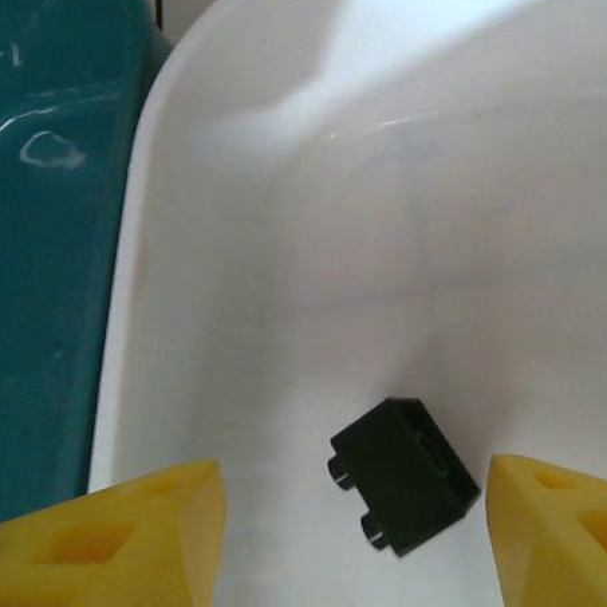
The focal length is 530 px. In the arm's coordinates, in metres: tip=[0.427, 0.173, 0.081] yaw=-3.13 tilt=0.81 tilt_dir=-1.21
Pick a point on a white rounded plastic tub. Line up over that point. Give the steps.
White rounded plastic tub: at (314, 165)
Spot straight below the gripper: (401, 475)
Offset right in the image ~ -0.031 m
Offset up in the image ~ 0.098 m
Image right, in the arm's axes = (cos(yaw), sin(yaw)) = (cos(-3.13), sin(-3.13)) = (-1.000, -0.012)
Image up, in the arm's axes = (-sin(yaw), cos(yaw)) = (0.012, -1.000)
Move = offset right * image right + offset up * image up = -0.031 * (-1.000, -0.012) + 0.098 * (0.012, -1.000) = (0.032, -0.098) m
New position = tip + move = (0.427, 0.173) + (0.032, -0.098) = (0.459, 0.075) m
Distance to move = sqrt(0.032**2 + (-0.098)**2) = 0.103 m
Already lined up (within 0.02 m)? 0.103 >= 0.02, so no
